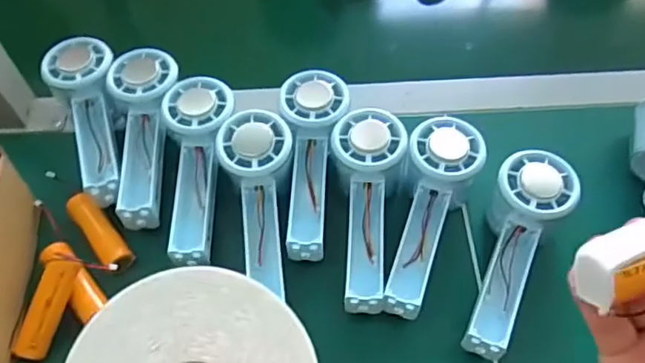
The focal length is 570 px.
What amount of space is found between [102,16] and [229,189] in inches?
25.71

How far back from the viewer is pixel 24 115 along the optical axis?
0.502m

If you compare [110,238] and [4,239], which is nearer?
[4,239]

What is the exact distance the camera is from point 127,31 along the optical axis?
915 millimetres

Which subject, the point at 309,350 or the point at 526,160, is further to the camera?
the point at 526,160

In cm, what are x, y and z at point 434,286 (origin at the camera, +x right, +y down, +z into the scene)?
(8.6, 8.0, 43.3)

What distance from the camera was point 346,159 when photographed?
0.429 m

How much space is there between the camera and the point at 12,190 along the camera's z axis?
42.0 centimetres

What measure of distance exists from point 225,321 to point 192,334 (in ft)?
0.074

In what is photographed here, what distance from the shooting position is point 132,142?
1.516ft

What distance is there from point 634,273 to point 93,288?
14.08 inches

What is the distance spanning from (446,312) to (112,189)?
0.270 metres

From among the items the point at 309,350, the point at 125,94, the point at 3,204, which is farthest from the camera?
the point at 125,94

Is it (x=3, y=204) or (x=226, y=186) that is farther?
(x=226, y=186)

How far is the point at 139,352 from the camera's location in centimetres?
36.7

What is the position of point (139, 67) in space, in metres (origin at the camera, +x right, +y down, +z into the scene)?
(-0.152, -0.095, 0.472)

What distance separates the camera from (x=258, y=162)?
422 millimetres

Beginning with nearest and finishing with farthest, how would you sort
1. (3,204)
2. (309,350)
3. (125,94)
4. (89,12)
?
(309,350) → (3,204) → (125,94) → (89,12)

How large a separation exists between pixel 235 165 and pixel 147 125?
0.339 feet

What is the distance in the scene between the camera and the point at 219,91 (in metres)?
0.457

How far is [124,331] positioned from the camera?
0.370m

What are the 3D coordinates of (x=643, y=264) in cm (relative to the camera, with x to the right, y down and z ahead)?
(12.6, 3.3, 22.1)

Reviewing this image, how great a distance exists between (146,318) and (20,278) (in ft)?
0.365
